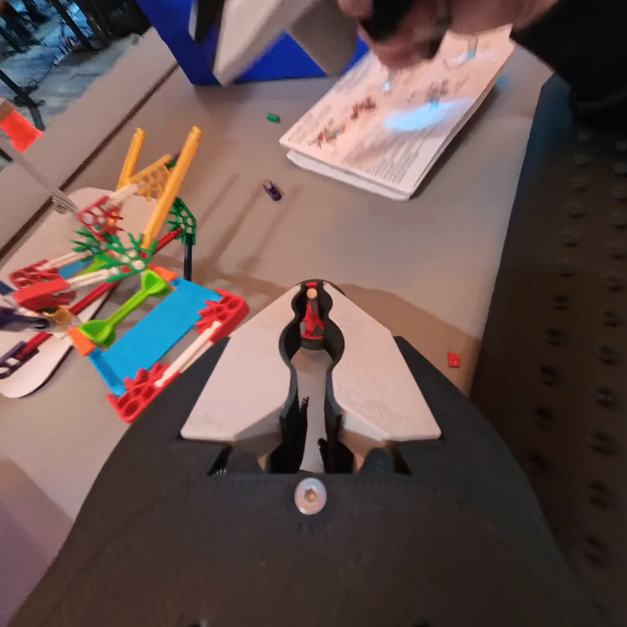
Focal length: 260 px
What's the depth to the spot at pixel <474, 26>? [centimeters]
16.0cm
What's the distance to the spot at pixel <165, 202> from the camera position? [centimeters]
16.4cm
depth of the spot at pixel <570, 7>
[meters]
0.149m
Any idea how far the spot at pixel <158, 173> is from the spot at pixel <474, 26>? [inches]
8.8in
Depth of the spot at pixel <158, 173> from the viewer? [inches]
7.5in
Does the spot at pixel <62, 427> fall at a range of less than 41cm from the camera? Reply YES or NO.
YES
